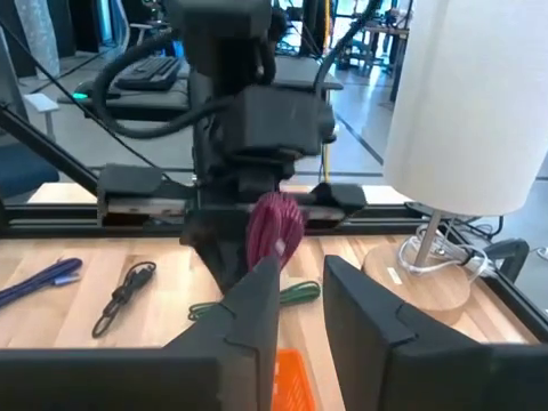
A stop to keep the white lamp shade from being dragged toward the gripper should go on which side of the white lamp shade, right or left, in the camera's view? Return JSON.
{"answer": "left"}
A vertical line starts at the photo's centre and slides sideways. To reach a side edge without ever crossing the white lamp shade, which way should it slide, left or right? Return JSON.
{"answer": "left"}
